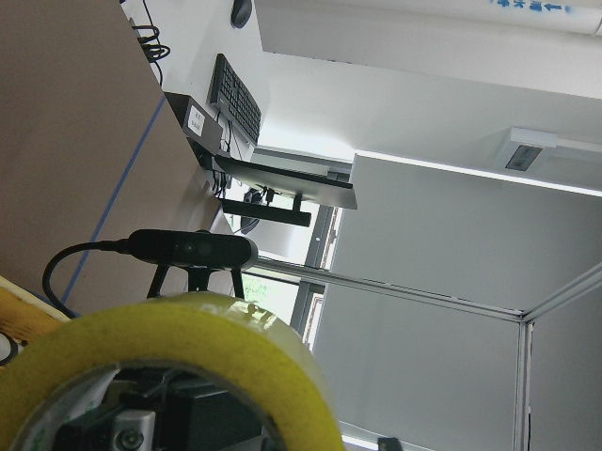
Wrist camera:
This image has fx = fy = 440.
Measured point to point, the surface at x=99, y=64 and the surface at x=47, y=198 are 0.20 metres apart.
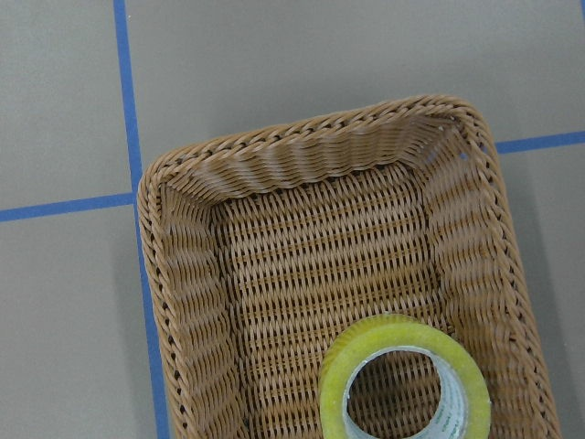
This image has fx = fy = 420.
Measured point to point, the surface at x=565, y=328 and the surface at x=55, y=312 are 0.42 metres apart.
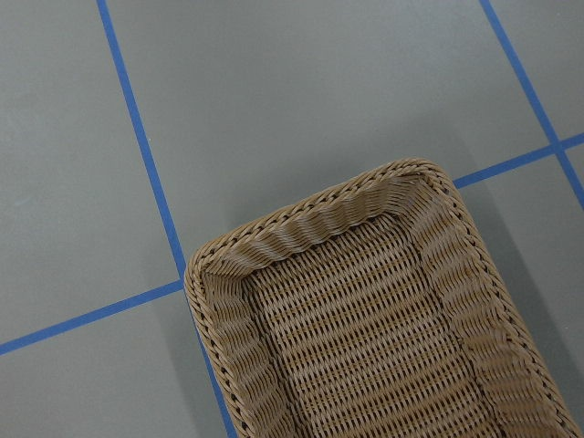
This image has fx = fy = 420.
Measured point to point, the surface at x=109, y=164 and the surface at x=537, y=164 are 0.45 metres apart.
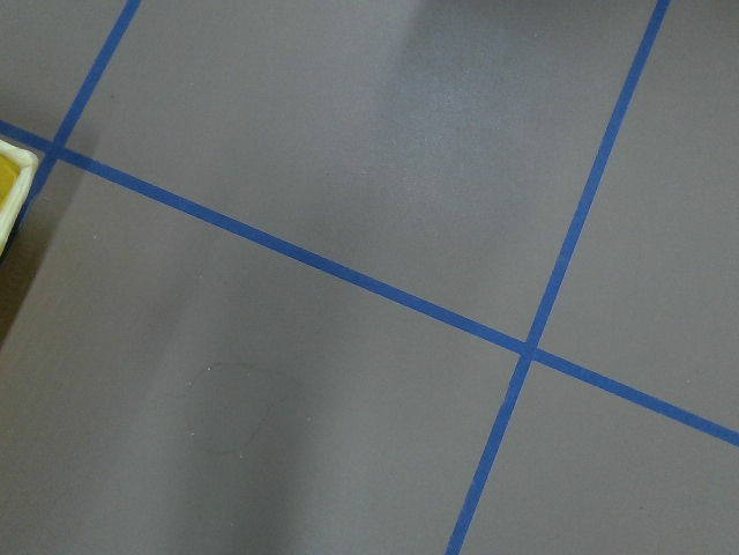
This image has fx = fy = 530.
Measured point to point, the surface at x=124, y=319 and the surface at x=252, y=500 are 0.17 metres apart.
